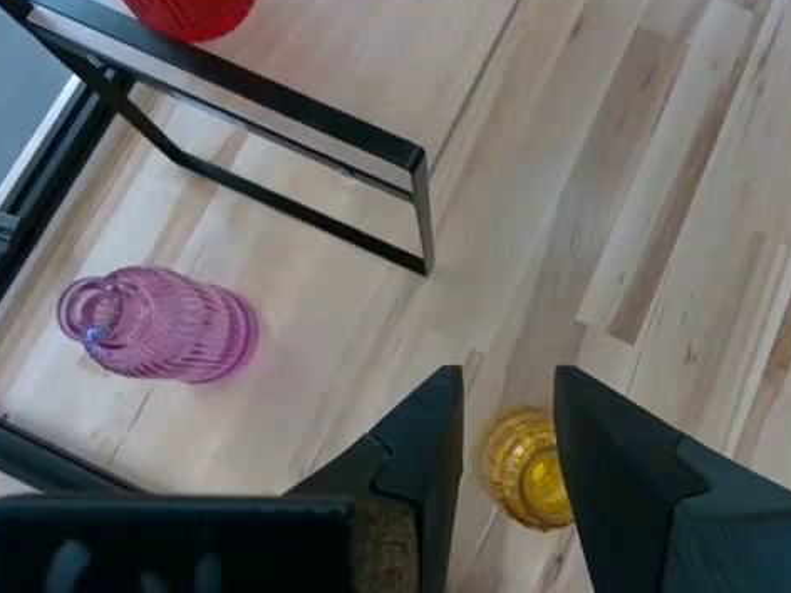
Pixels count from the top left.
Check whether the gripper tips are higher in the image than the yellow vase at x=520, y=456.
Yes.
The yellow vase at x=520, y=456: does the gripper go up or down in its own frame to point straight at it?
Down.
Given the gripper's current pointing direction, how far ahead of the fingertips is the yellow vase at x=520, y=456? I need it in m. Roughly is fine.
~0.13 m.
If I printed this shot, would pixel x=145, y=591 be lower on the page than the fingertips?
Yes.
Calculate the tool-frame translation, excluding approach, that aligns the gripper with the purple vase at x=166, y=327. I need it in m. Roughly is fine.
Left by 0.17 m, down by 0.06 m.
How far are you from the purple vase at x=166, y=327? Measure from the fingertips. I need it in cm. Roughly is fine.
~24 cm.
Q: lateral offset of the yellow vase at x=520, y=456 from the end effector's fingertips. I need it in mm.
Right by 16 mm.
